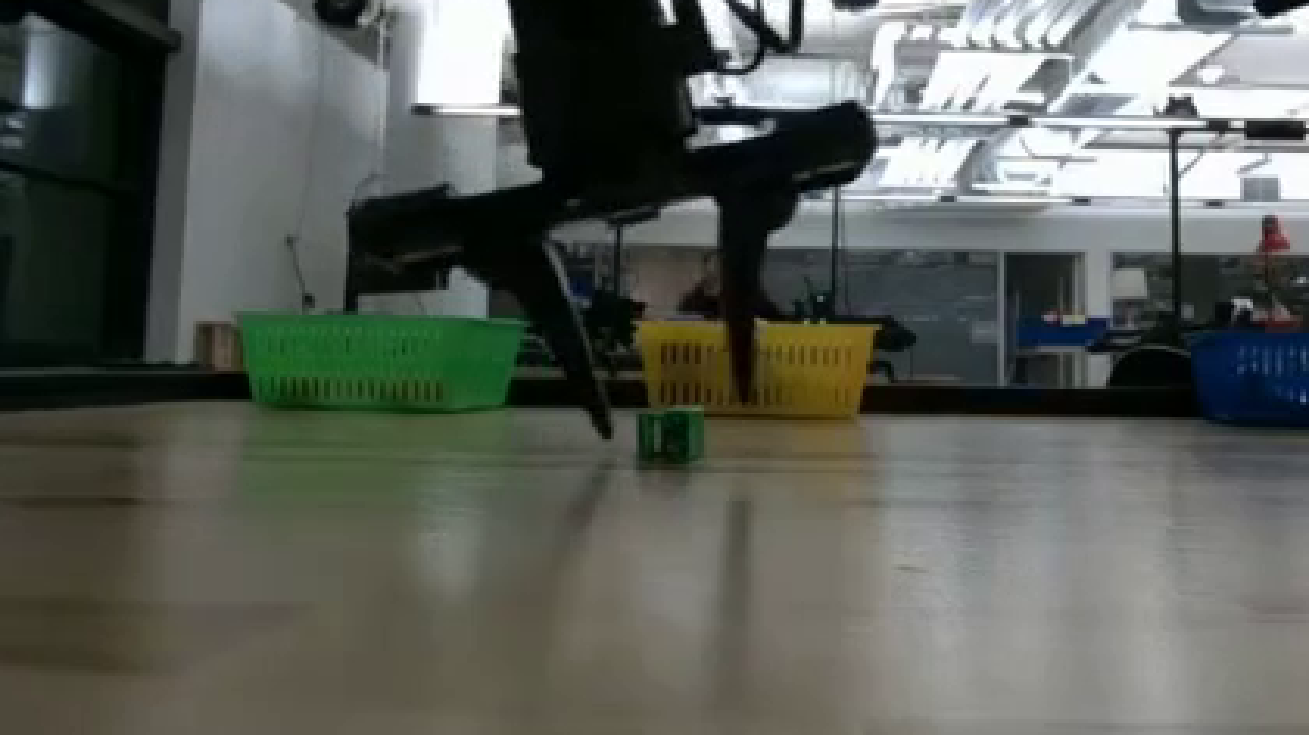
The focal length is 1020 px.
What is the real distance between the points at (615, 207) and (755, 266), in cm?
5.7
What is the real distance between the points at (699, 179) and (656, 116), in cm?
7.3
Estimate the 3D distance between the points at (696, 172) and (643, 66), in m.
0.078
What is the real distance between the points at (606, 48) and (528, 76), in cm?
2.4
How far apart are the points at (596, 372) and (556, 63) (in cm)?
11.4
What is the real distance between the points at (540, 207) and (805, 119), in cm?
10.1
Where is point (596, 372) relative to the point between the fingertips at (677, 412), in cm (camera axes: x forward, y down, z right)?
-0.8, -1.5, -2.8
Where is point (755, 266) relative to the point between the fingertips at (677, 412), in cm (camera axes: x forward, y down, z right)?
-0.3, -5.2, 2.8
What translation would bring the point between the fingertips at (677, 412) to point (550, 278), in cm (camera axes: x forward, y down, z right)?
-1.3, -4.8, -4.3
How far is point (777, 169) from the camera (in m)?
0.372
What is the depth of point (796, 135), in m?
0.352
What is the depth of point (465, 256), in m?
0.341
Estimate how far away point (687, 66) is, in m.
0.305
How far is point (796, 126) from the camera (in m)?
0.353
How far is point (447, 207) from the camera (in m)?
0.340
